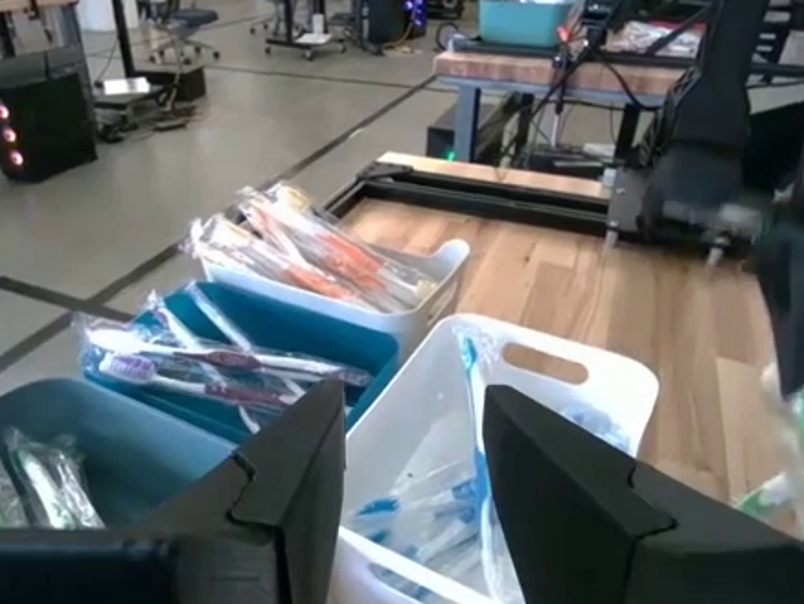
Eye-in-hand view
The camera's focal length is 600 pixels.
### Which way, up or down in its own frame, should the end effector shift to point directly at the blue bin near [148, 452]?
down

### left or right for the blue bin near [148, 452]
left

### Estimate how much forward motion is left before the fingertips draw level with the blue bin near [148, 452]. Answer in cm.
20.2

